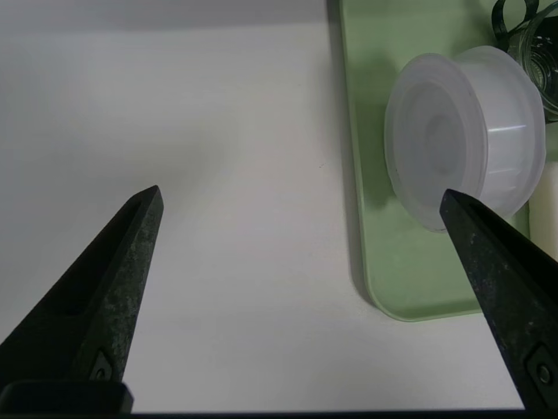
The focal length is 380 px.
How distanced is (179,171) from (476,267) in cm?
20.7

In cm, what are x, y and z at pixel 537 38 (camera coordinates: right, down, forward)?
(19.0, -12.6, 27.7)

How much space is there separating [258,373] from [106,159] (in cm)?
18.7

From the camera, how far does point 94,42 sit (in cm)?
25.9

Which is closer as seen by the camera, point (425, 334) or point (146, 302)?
point (146, 302)

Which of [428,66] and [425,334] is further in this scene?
[425,334]

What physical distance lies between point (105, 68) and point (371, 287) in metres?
0.244

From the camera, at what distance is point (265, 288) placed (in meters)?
0.271

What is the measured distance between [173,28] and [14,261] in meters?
0.196

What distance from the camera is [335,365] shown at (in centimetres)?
27.6

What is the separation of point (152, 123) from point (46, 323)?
0.214 m

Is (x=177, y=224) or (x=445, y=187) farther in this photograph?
(x=177, y=224)

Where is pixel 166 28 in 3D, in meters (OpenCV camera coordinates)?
(-0.080, -0.129, 0.265)

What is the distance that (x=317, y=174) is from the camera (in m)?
0.277

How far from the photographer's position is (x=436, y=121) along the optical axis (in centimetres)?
21.8

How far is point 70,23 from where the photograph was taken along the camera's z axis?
0.257 m

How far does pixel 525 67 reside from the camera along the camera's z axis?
0.802 ft

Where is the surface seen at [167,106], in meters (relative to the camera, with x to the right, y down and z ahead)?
(-0.079, -0.073, 0.264)

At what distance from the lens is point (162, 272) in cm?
26.2

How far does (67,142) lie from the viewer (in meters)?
0.255

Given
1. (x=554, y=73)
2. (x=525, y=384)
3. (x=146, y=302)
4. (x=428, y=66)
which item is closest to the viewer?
(x=525, y=384)

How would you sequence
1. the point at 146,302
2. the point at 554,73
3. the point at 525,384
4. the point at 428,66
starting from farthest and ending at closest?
the point at 554,73 → the point at 146,302 → the point at 428,66 → the point at 525,384

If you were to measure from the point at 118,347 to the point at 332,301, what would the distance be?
21.0 centimetres
